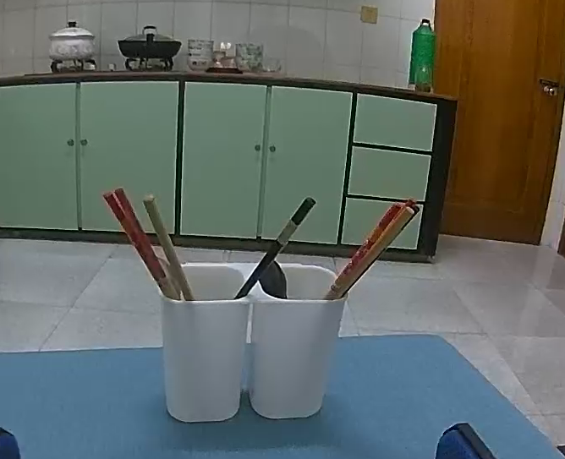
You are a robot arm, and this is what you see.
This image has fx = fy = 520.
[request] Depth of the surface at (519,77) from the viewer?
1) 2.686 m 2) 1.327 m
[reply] 1)
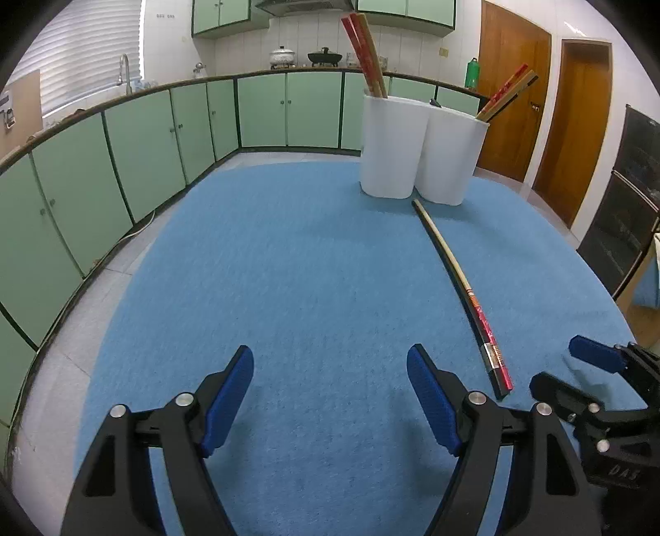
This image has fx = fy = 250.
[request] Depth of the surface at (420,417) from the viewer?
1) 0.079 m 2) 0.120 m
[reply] 2)
